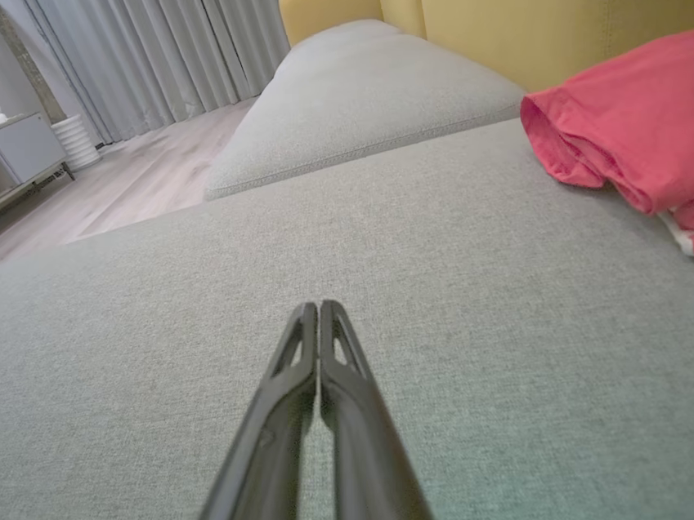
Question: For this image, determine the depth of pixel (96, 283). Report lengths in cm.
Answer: 33.4 centimetres

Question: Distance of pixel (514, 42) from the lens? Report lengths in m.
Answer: 0.719 metres

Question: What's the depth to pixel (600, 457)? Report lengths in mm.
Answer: 143 millimetres

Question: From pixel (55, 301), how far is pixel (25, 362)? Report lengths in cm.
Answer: 8.0 centimetres

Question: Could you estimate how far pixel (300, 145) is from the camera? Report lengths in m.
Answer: 0.644 metres

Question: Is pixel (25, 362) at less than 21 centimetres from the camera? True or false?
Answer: false

